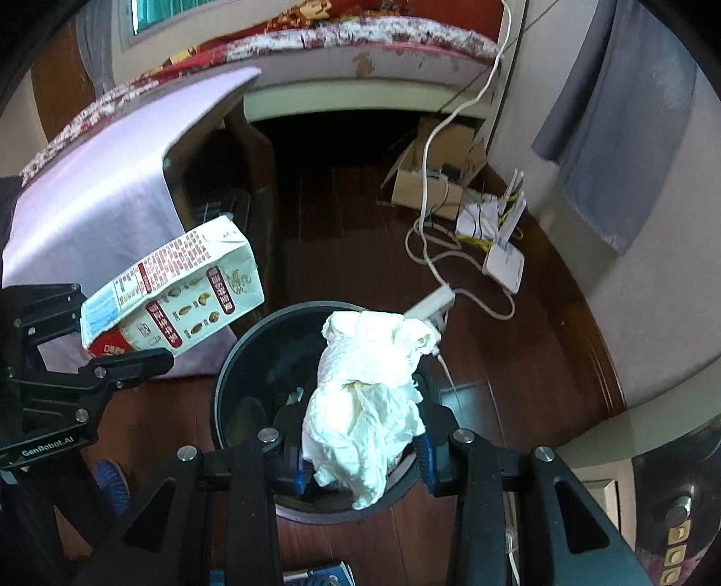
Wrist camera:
Q1. Does the camera see the surface at [185, 409] at a greater distance than the surface at [508, 163]? Answer yes or no.
A1. no

Q2. distance camera the surface at [520, 293]
A rough figure will do.
A2. Estimated at 641 mm.

Q3. I'd like the distance from the camera to the surface at [450, 167]. A rough figure will do.
A3. That's 832 mm.

Q4. From the camera's point of view, how much farther is the surface at [464, 212] than the surface at [223, 288]? A rough figure will do.
A4. The surface at [464, 212] is farther by 596 mm.

